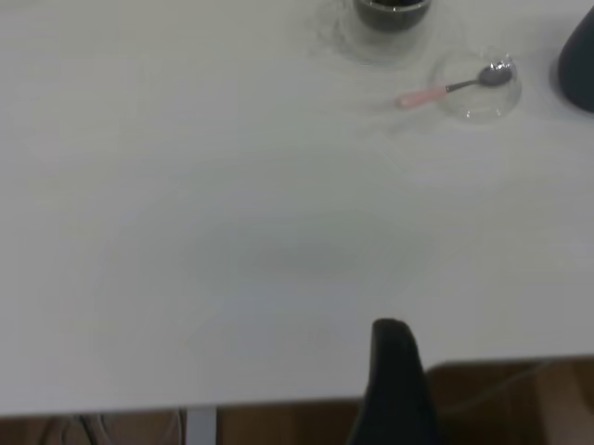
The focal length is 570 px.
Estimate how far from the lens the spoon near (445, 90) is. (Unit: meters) about 0.573 meters
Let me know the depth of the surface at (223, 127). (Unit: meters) about 0.560 meters
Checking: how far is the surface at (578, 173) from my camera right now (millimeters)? about 532 millimeters
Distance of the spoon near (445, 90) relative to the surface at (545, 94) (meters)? about 0.097 meters
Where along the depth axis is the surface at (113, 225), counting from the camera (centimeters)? about 51.6 centimeters
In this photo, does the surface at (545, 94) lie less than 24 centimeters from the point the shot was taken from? no
